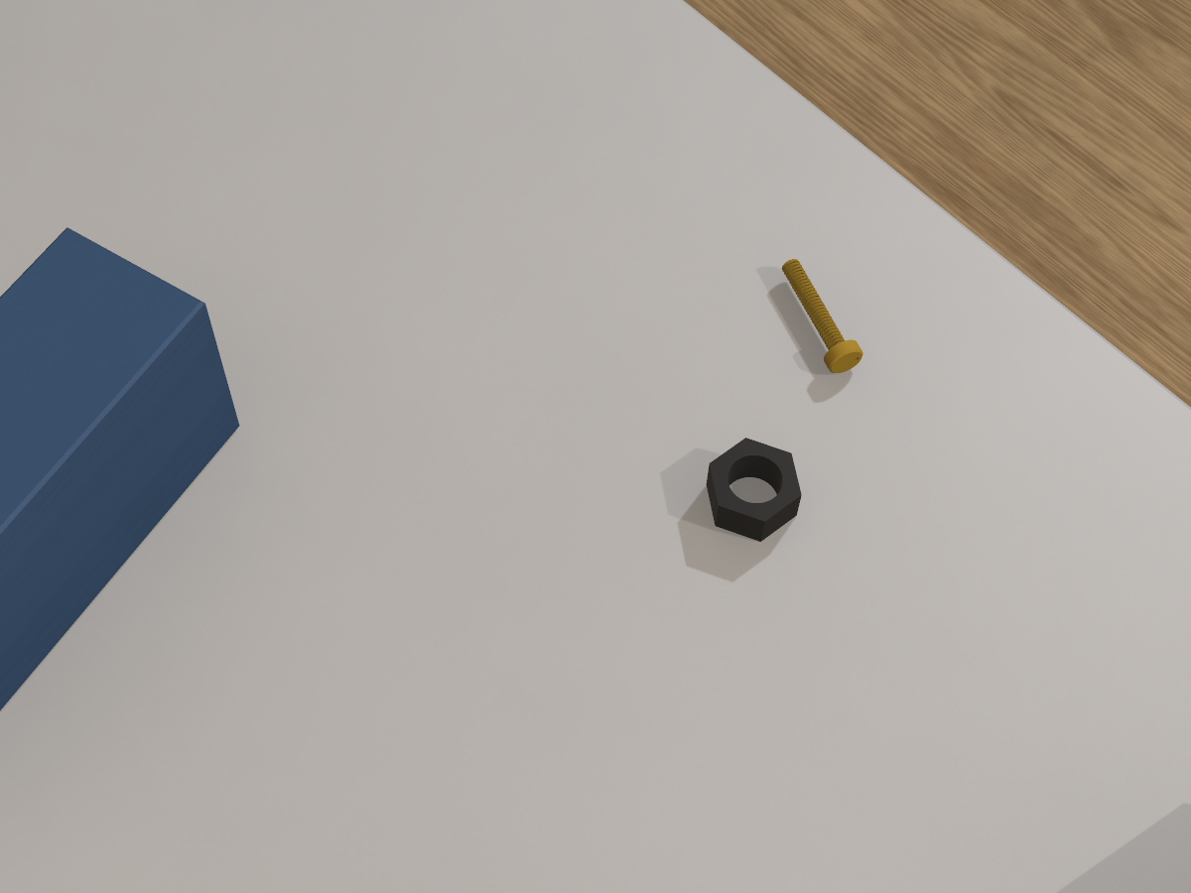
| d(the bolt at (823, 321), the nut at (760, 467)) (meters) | 0.036 |
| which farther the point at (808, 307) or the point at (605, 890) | point at (808, 307) |
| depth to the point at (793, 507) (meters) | 0.353 |
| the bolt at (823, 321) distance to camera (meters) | 0.374 |
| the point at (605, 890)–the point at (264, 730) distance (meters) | 0.068 |
